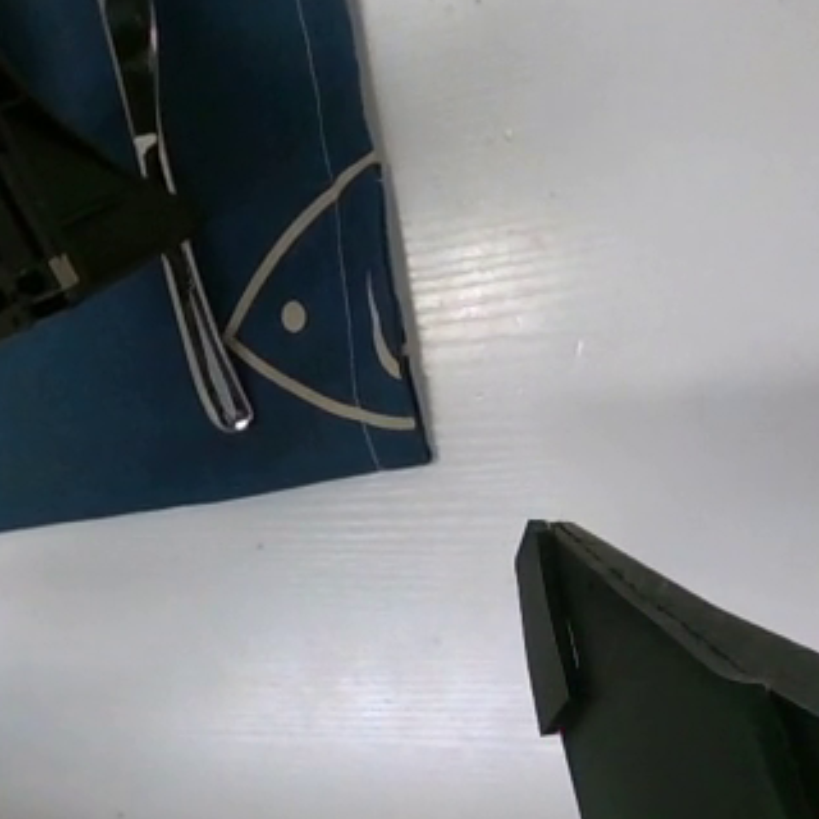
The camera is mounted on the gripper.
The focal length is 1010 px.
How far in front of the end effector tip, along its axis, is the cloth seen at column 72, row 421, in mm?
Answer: 185 mm
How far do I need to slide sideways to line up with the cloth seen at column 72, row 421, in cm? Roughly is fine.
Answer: Left: 8 cm
